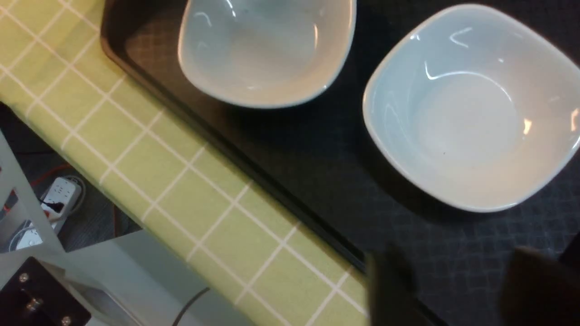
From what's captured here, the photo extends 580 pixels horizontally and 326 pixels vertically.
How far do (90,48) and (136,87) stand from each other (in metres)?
0.060

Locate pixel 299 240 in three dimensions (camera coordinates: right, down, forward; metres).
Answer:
(0.001, 0.050, 0.294)

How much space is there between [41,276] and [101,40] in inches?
7.66

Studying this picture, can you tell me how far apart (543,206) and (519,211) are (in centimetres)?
1.5

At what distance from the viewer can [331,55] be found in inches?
11.48

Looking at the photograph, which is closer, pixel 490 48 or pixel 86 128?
pixel 490 48

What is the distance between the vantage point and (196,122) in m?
0.320

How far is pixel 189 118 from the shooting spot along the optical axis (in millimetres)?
323

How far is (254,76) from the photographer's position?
312 mm

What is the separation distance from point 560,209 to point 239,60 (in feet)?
0.816

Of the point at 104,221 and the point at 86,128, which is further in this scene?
the point at 104,221

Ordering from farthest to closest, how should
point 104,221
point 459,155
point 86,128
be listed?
1. point 104,221
2. point 86,128
3. point 459,155

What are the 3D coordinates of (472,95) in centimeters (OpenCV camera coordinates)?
(12.2, -5.2, 28.9)

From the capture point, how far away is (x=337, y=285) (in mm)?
283

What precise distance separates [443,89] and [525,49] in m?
0.058

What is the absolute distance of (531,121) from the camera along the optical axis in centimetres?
27.8

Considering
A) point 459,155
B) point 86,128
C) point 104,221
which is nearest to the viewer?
point 459,155

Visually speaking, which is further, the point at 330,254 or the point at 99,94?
the point at 99,94

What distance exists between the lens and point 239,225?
304mm

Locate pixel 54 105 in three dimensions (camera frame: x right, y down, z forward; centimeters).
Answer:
(-20.7, -5.5, 35.1)

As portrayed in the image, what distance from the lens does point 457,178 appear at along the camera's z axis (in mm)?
273

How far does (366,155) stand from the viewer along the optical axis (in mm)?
296

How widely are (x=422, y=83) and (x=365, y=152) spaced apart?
0.206 feet
